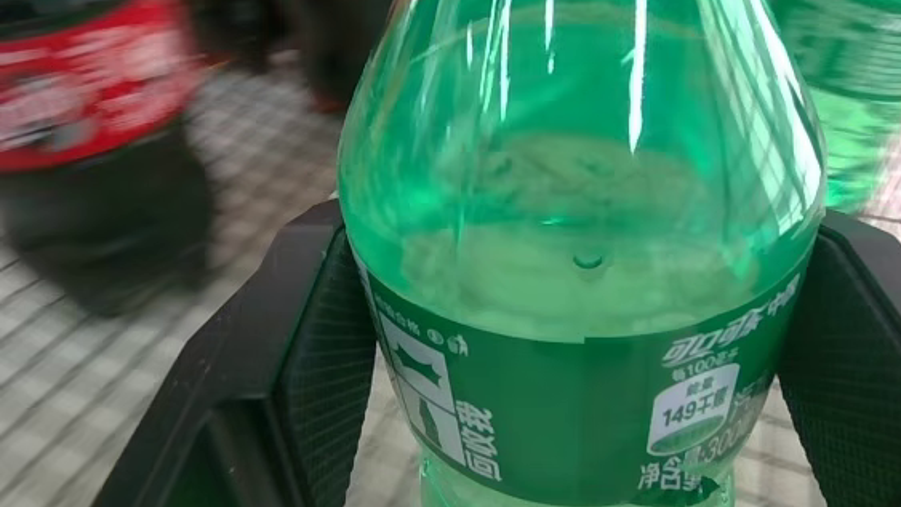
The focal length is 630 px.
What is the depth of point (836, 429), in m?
0.07
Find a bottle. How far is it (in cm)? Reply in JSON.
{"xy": [605, 344], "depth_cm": 6.1}
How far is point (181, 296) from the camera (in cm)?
21.1
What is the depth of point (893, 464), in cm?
6.3
